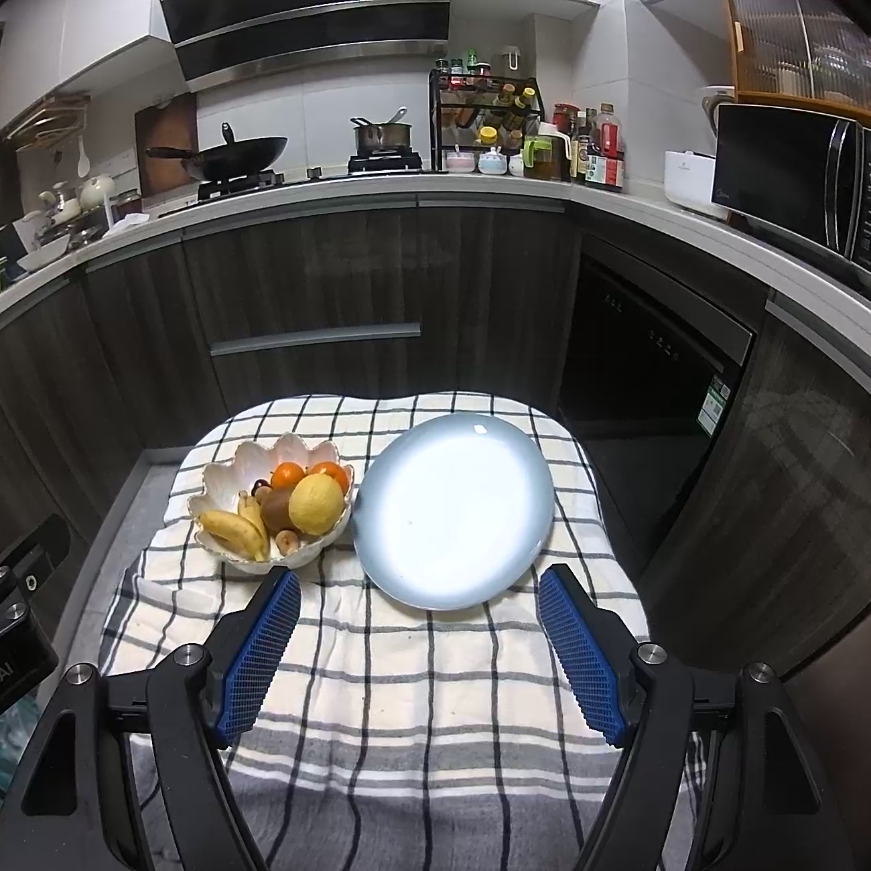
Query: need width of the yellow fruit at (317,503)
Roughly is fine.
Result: around 0.05 m
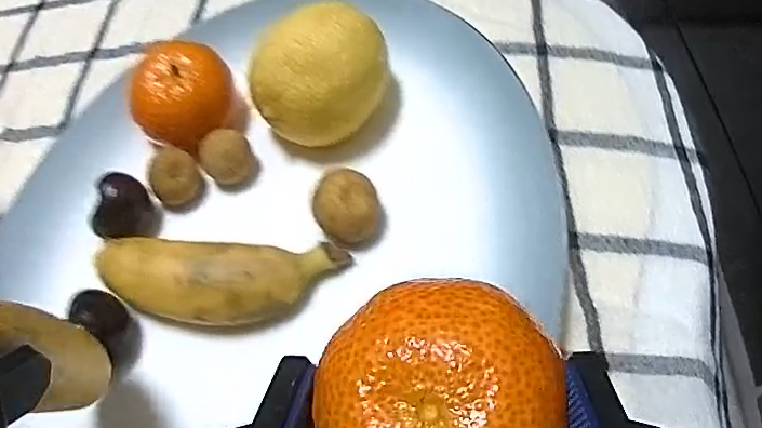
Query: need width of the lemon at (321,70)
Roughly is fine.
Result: around 0.06 m
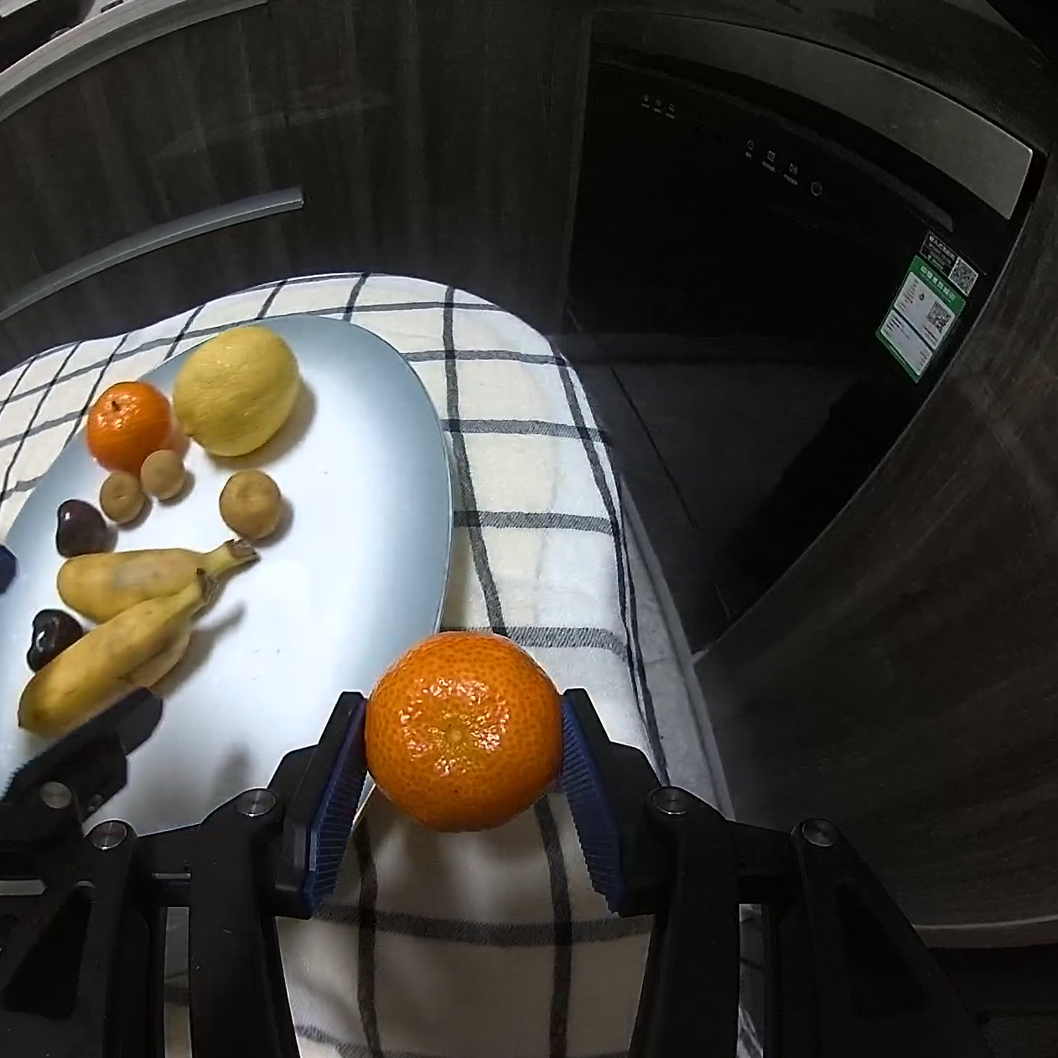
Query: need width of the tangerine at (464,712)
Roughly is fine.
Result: around 0.04 m
